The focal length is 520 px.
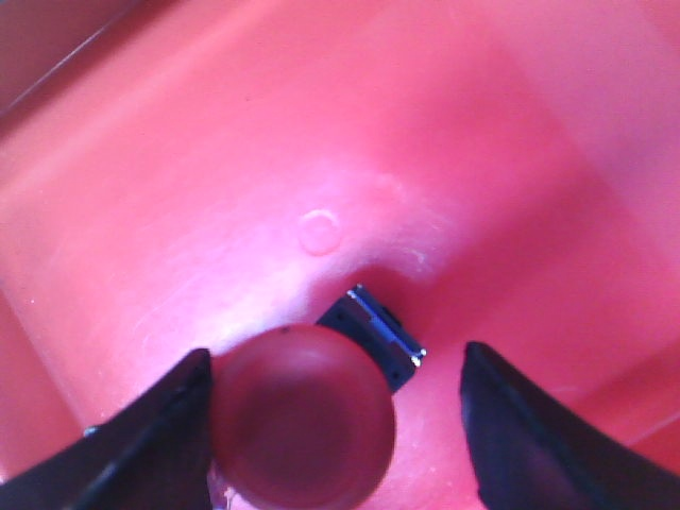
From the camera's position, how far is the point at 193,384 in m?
0.099

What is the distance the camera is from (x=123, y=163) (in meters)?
0.191

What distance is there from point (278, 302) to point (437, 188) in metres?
0.066

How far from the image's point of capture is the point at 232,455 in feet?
0.333

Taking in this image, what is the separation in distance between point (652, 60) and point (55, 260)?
21.3 cm

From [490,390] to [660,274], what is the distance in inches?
3.69

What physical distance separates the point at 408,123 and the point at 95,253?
0.122 meters

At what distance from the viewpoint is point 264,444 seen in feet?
0.330

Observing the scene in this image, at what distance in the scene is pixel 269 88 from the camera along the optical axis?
0.181 meters

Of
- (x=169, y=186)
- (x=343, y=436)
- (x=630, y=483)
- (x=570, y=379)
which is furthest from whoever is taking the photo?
(x=169, y=186)

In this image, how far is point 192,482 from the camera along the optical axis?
100 millimetres

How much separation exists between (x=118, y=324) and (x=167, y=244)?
3.5cm

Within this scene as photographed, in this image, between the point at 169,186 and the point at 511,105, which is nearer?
the point at 511,105

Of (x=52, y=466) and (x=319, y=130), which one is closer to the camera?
(x=52, y=466)

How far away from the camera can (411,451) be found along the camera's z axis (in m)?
0.172

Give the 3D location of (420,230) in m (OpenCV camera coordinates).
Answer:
(0.028, -0.004, 0.173)

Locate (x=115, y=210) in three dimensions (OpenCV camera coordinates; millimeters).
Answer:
(-81, -12, 192)

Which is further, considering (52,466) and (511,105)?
(511,105)

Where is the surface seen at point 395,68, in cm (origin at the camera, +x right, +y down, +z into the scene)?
(2.0, -5.8, 17.4)

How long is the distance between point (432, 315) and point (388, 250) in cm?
2.6

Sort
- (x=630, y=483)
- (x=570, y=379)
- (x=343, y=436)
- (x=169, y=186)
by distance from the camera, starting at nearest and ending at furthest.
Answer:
(x=630, y=483) < (x=343, y=436) < (x=570, y=379) < (x=169, y=186)

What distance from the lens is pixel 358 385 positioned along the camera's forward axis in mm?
100

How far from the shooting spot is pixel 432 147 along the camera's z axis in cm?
17.2
